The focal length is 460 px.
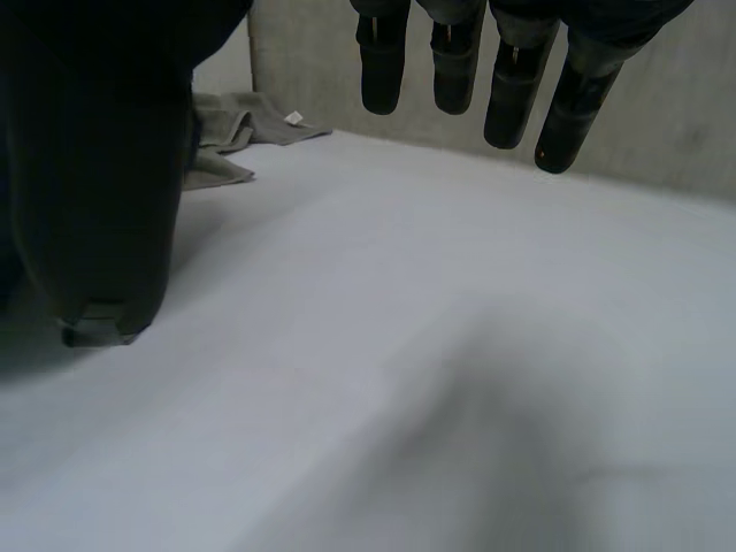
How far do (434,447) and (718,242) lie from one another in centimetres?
40.7

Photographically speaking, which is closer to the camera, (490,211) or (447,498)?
(447,498)

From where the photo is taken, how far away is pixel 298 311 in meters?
0.32

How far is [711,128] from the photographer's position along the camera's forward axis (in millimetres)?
536

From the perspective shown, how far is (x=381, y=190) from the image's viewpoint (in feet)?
1.82

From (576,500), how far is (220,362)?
0.19m

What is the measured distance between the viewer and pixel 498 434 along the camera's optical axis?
0.22 meters

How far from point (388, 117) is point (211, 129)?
0.984 feet

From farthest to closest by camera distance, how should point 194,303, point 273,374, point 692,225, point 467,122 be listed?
1. point 467,122
2. point 692,225
3. point 194,303
4. point 273,374

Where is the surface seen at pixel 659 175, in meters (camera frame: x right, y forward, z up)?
(0.385, 0.585, 0.126)

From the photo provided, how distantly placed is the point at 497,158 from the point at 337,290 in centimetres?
47.2

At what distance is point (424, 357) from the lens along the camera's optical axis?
0.27m

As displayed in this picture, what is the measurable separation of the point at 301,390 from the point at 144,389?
8.4cm

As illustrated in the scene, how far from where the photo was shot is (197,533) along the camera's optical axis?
0.578 feet

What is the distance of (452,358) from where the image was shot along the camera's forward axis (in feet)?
0.90

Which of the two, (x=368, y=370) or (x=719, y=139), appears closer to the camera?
(x=368, y=370)

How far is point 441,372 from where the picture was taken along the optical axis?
0.26m

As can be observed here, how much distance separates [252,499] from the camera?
0.19 m

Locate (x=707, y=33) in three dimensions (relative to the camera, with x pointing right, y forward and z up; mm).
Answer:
(387, 507, 269)

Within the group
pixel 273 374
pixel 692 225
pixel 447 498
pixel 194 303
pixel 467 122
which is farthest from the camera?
pixel 467 122

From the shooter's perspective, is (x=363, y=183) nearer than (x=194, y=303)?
No

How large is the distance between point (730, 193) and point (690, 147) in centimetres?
7.3

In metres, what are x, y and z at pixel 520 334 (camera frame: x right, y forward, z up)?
(0.102, 0.297, -0.040)
